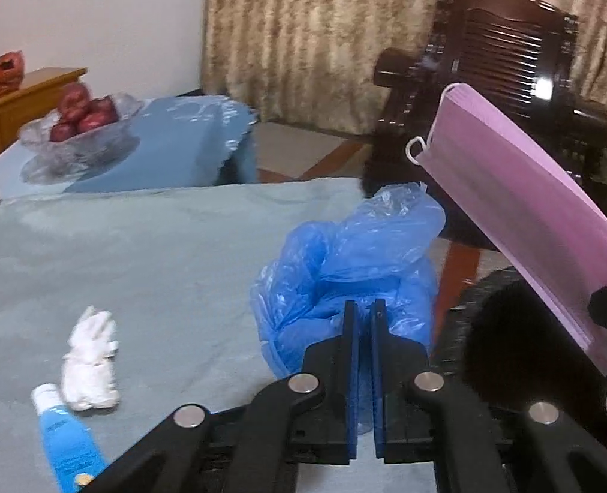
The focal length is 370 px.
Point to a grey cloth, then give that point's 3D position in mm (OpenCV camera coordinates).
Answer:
(135,263), at (-190, 22, 385)

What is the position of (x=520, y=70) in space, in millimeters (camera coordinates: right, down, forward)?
(956, -790, 1303)

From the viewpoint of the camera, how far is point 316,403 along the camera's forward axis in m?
0.079

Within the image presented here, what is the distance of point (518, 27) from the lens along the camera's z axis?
4.081ft

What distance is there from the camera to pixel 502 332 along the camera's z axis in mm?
362

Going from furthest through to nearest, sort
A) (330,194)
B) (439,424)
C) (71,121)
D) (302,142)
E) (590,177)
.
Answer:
(302,142), (590,177), (71,121), (330,194), (439,424)

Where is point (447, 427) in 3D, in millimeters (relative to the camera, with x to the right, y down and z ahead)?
(27, 37, 62)

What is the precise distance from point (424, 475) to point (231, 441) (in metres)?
0.201

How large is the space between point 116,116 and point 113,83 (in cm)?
145.2

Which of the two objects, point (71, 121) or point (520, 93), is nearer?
point (71, 121)

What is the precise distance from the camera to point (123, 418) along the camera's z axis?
243 millimetres

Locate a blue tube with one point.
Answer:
[69,440]

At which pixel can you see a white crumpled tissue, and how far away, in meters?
[90, 362], 0.246 meters

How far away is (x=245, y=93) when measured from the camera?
7.371 feet

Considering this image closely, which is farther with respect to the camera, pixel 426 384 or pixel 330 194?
pixel 330 194

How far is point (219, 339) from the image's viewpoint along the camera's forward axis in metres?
0.313

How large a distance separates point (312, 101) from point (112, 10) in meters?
1.327

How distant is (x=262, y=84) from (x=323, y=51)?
1.521 ft

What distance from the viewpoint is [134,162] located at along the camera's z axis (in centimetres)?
60.8

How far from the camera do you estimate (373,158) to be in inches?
50.21

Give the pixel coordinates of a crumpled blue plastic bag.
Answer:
(345, 269)
